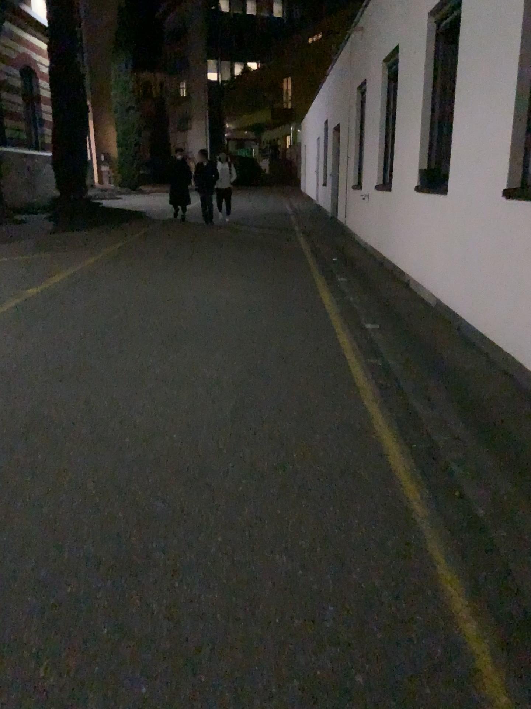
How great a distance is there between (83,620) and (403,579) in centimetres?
110

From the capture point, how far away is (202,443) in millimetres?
3111

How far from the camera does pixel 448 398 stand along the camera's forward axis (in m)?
3.61

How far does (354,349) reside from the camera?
4.61 m

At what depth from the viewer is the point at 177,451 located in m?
3.02

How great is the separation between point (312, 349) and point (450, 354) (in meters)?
1.04

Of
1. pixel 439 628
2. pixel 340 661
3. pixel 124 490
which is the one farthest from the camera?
pixel 124 490

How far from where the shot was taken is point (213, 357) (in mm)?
4426

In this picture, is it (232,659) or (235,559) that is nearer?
(232,659)

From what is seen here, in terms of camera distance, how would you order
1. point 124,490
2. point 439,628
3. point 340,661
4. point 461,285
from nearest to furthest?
point 340,661 → point 439,628 → point 124,490 → point 461,285

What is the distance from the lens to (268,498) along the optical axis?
261 cm

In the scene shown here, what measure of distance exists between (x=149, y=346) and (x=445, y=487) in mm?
2706

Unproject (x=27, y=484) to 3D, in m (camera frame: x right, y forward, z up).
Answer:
(-1.08, 2.69, -0.63)

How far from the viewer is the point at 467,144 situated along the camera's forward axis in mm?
4332

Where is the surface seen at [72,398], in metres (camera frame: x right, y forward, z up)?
(-1.19, 3.65, -0.32)

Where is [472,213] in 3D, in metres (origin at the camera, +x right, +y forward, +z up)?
(1.58, 4.47, 1.01)

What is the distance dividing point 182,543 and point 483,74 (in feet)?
11.9

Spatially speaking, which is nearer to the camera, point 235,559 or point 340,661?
point 340,661

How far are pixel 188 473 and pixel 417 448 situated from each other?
1192 mm

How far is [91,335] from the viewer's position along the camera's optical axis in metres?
4.93

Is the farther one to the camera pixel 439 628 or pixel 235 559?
pixel 235 559

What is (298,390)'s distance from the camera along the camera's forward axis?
12.6ft

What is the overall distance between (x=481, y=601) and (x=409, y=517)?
50cm
